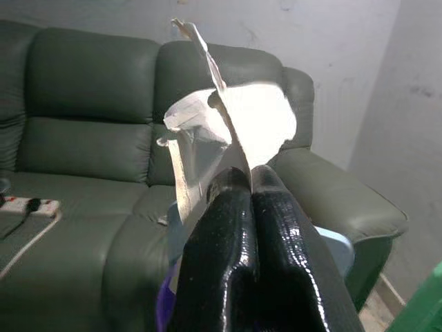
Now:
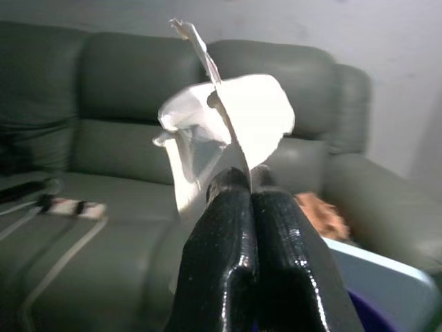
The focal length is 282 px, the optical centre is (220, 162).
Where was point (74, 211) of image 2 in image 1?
[25, 209]
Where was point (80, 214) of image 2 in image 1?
[34, 211]
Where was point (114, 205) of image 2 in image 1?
[68, 201]
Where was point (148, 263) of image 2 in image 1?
[107, 253]
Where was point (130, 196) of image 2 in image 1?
[86, 193]
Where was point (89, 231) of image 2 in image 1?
[43, 227]
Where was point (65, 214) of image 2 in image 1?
[17, 211]
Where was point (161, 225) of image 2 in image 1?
[119, 219]
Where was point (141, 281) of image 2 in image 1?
[99, 271]
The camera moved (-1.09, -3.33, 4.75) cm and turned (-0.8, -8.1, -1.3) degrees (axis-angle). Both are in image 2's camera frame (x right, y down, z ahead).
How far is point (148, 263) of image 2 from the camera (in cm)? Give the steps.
In image 1: (107, 253)
Lens distortion: small
Corrected for the turn = (107, 253) rotated by (0.8, 8.1, 1.3) degrees = (150, 243)
Shift in y = 243 - 263 = -20 px
Pixels from centre = 243 - 162 = 81 px
Depth = (focal length * move down - pixels from centre * move ahead) / shift = (282 * (-3.33) - 81 * 4.75) / (-20) = (-939.06 - 384.75) / (-20) = -1323.81 / (-20) = 66.2 cm
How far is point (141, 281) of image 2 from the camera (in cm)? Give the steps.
In image 1: (99, 271)
Lens distortion: small
Corrected for the turn = (99, 271) rotated by (0.8, 8.1, 1.3) degrees = (142, 259)
Shift in y = 259 - 281 = -22 px
Pixels from centre = 259 - 162 = 97 px
Depth = (focal length * move down - pixels from centre * move ahead) / shift = (282 * (-3.33) - 97 * 4.75) / (-22) = (-939.06 - 460.75) / (-22) = -1399.81 / (-22) = 63.6 cm
